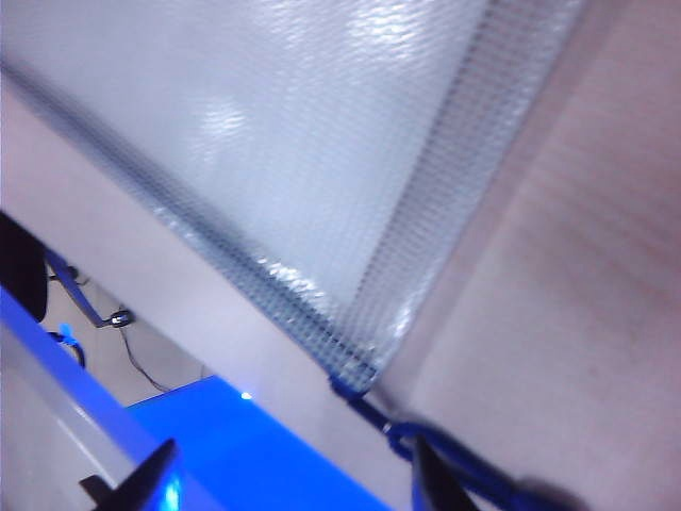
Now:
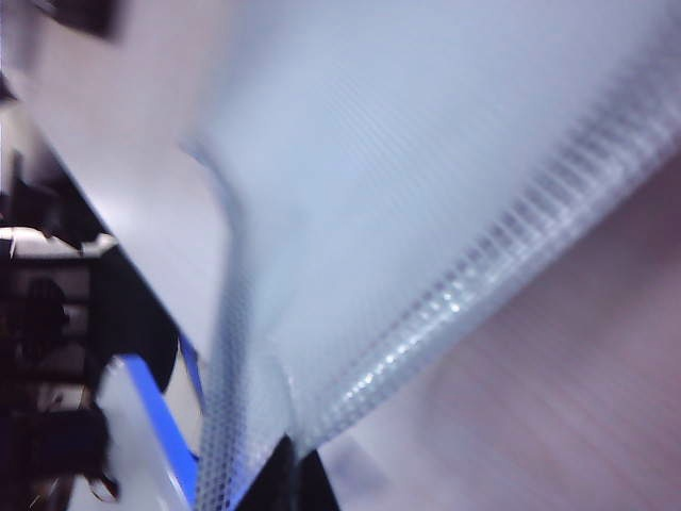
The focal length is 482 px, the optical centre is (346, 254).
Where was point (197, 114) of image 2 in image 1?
out of view
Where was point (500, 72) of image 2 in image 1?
out of view
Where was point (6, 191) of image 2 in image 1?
out of view
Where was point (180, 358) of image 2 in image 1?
[54, 276]
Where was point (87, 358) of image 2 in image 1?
out of view
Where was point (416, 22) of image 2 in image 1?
out of view
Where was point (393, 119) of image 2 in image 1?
out of view
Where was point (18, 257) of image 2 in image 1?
out of view
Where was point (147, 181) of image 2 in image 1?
out of view
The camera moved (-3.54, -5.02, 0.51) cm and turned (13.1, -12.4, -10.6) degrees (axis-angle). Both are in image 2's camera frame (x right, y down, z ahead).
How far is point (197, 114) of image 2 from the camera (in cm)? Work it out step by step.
Match in image 1: out of view, so can't triangulate
Depth ≈ 38.8 cm
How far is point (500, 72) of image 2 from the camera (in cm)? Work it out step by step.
Match in image 1: out of view, so can't triangulate
Depth ≈ 18.0 cm
